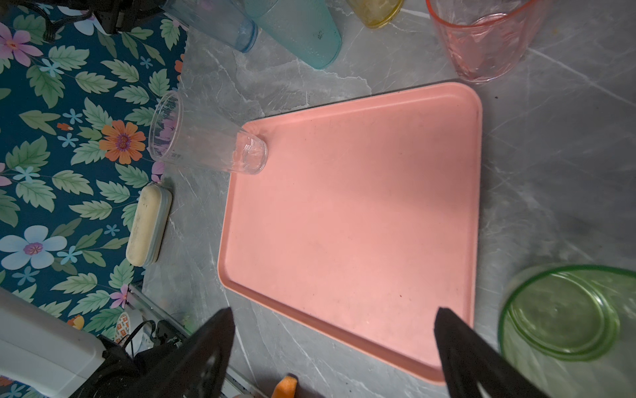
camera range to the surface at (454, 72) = 24cm
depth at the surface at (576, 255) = 17cm
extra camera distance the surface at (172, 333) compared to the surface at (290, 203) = 12cm
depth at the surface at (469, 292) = 20cm
